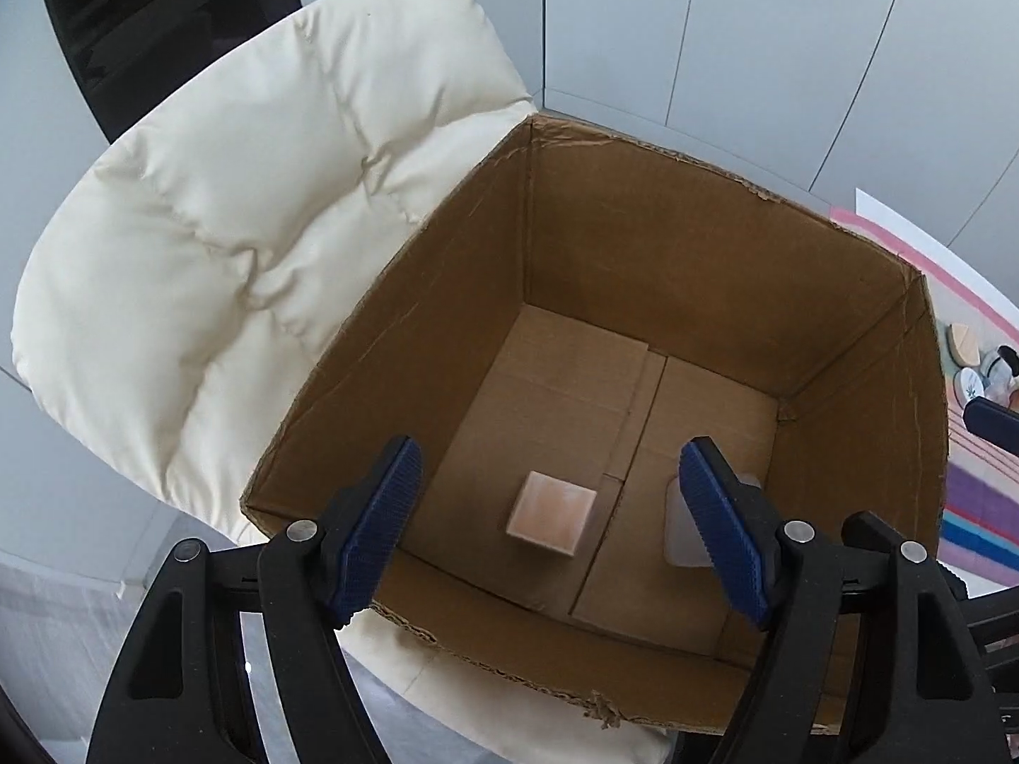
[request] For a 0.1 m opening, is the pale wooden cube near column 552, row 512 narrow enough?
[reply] yes
